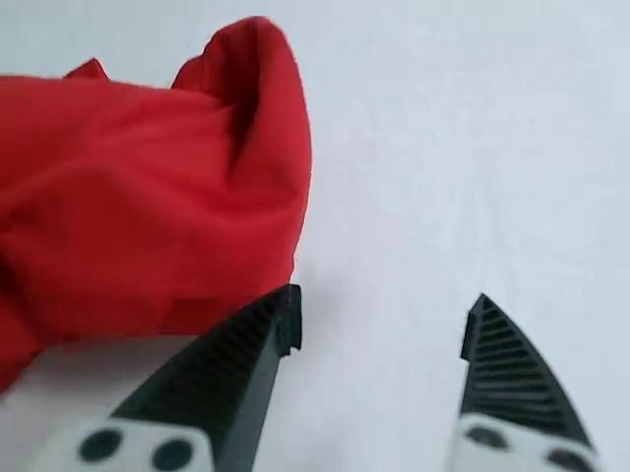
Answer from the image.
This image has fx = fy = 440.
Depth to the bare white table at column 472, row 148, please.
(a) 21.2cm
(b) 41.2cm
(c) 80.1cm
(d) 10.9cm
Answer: a
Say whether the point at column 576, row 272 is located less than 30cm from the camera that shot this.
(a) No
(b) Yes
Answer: b
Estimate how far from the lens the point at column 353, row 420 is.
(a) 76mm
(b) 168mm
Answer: b
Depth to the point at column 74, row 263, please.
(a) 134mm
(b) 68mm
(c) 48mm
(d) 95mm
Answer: a
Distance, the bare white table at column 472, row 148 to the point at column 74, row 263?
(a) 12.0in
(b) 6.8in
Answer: b
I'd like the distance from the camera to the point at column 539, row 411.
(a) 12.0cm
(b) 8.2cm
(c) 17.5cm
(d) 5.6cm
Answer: b
